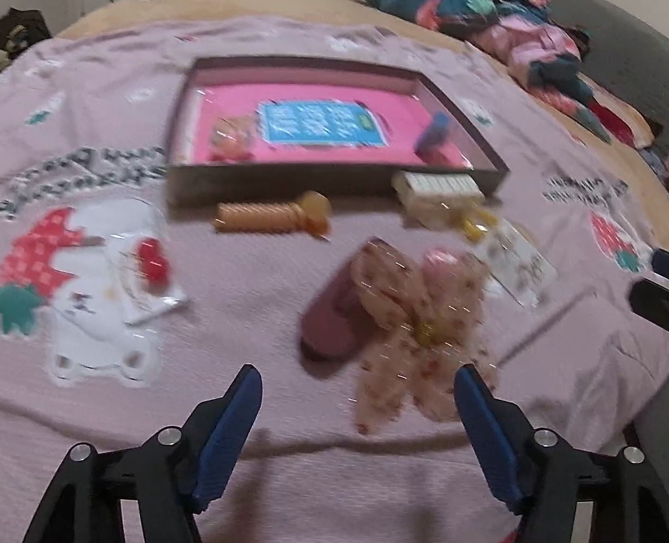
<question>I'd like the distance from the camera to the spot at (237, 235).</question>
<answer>8.7 inches</answer>
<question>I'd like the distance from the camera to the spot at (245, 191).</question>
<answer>9.1 inches</answer>
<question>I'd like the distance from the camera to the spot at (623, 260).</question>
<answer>11.8 inches</answer>
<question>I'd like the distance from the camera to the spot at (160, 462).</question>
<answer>2.5 inches</answer>
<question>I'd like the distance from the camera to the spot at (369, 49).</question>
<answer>20.0 inches</answer>
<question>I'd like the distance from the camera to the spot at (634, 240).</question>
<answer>13.3 inches</answer>
